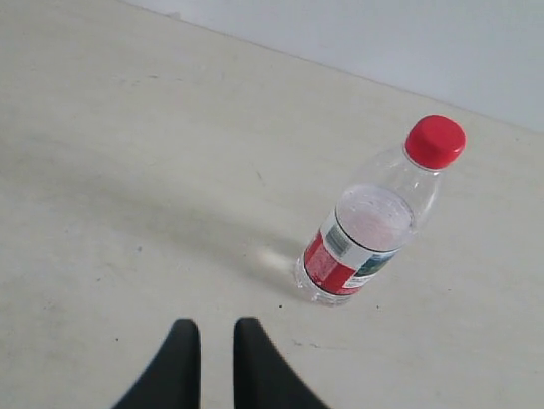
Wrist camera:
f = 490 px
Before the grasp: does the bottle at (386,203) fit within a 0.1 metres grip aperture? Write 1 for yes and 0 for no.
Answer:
1
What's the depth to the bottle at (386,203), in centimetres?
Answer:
36.2
